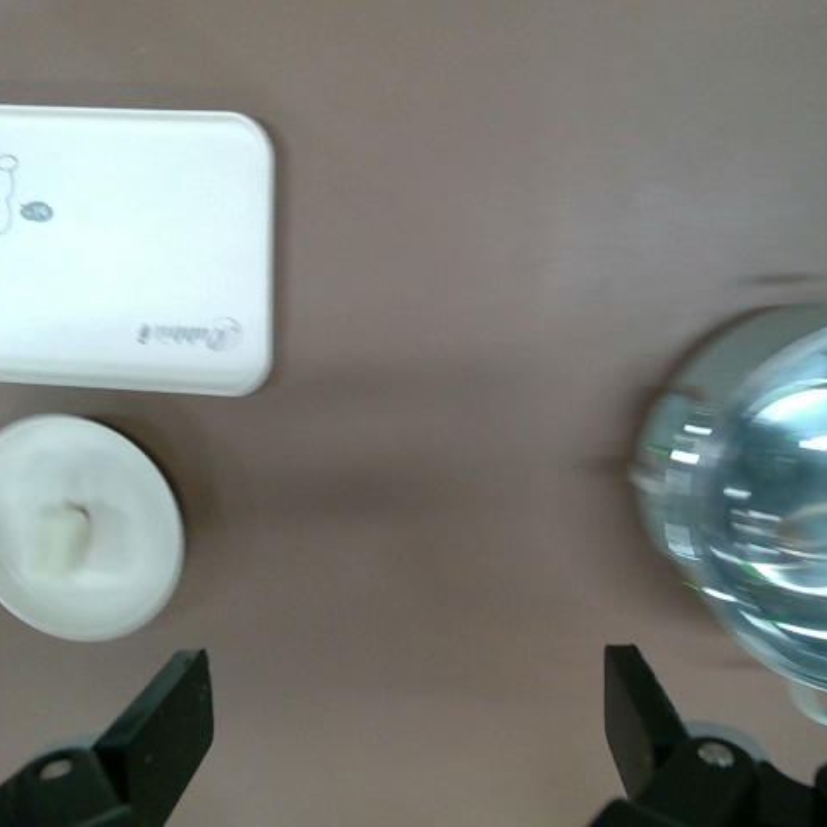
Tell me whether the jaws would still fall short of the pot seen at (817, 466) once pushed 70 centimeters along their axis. no
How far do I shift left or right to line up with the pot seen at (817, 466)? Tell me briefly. Approximately 27.7 centimeters right.
